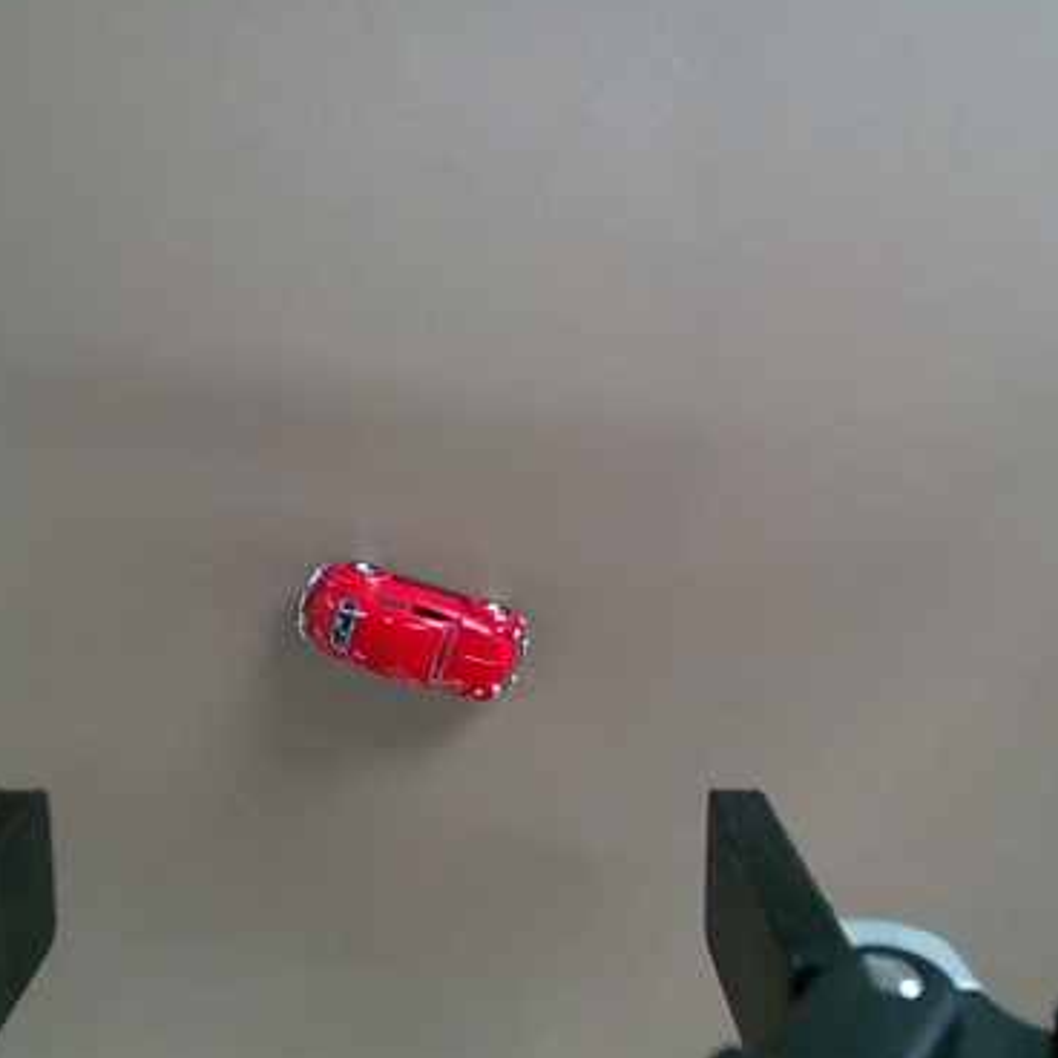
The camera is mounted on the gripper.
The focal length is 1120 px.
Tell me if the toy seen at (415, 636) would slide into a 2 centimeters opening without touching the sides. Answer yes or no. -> No
